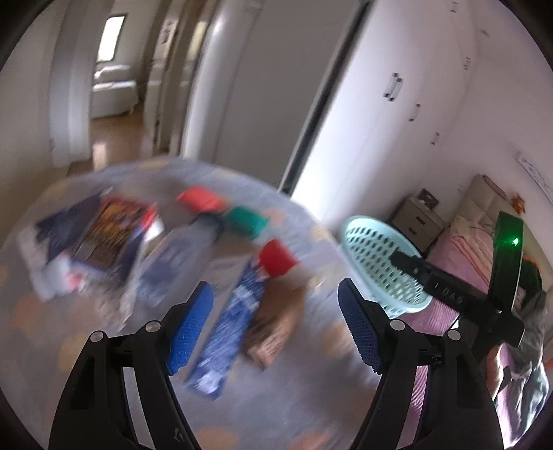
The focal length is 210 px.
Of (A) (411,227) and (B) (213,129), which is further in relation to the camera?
(A) (411,227)

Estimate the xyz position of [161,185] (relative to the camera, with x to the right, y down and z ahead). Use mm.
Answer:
(-190, -71, 309)

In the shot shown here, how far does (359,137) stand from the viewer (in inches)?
29.76

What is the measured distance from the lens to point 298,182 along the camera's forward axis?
0.72 meters

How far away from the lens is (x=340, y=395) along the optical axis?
6.75 inches

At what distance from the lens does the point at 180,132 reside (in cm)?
95.1

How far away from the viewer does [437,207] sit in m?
1.93

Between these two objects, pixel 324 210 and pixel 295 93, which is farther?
pixel 324 210

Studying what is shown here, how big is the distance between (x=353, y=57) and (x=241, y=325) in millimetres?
677

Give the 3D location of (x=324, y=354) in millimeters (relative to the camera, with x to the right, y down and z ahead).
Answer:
(54, 142, 206)

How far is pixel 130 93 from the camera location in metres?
2.33

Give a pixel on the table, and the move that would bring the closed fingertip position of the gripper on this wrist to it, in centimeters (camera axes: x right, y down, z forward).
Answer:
[311,398], offset (3.6, 13.9, 3.4)

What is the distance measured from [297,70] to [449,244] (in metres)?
1.49

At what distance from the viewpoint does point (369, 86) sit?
567 millimetres

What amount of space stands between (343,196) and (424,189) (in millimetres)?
1688

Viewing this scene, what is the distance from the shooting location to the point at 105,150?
1704 mm

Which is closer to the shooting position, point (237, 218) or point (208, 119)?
point (237, 218)

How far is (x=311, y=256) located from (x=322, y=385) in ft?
0.61
